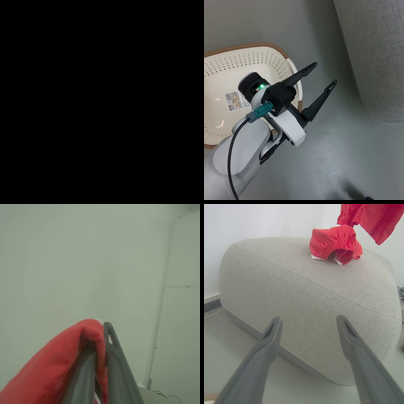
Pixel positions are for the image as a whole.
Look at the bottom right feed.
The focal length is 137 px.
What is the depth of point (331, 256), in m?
0.40
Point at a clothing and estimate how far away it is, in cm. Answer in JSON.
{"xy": [335, 243], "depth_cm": 32.4}
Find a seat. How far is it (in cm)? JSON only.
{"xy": [306, 287], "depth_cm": 31.9}
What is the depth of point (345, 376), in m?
0.34
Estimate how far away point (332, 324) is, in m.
0.31
